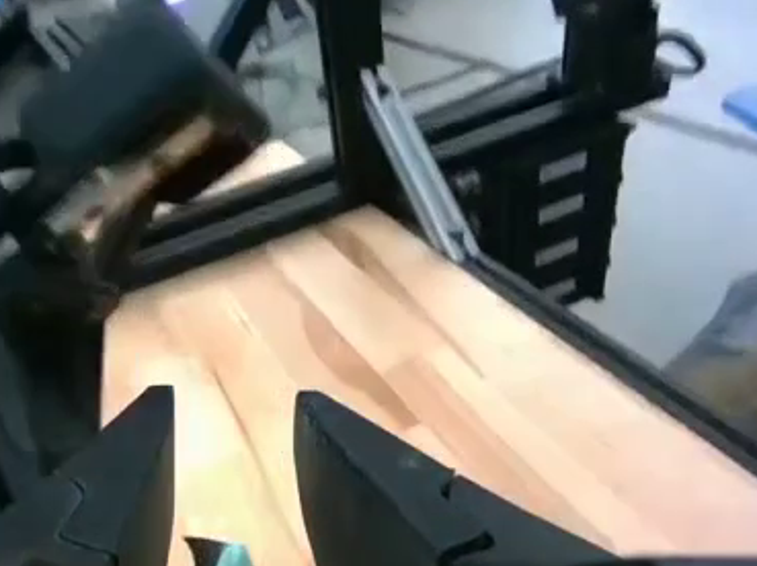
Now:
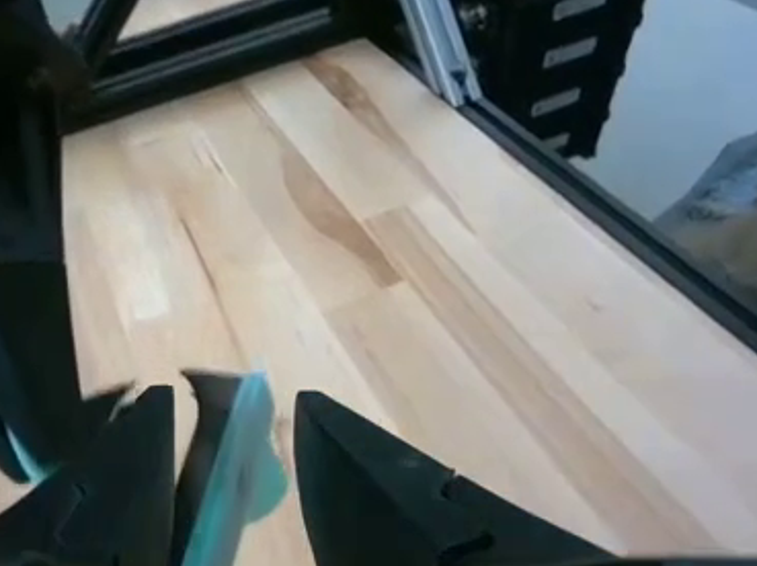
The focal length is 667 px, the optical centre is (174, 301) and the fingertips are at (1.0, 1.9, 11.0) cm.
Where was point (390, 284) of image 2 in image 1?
[409, 426]
